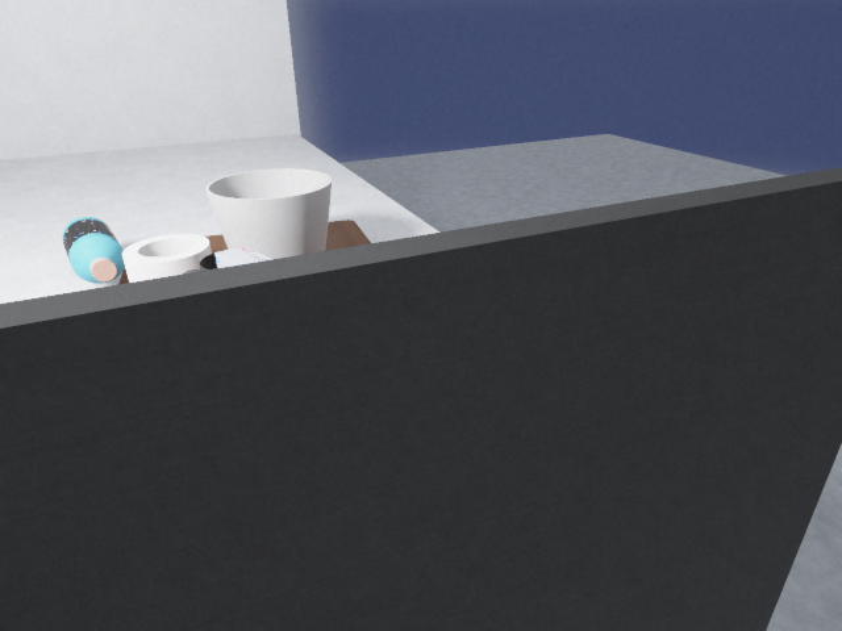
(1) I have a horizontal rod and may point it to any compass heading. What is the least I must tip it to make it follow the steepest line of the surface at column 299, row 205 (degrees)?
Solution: 81
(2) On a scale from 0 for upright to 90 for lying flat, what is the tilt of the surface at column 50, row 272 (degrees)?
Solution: 90
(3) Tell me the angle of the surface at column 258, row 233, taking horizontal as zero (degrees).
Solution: 80
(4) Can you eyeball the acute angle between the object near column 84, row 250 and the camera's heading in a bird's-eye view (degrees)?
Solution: 34
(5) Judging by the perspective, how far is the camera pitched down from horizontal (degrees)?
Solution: 27
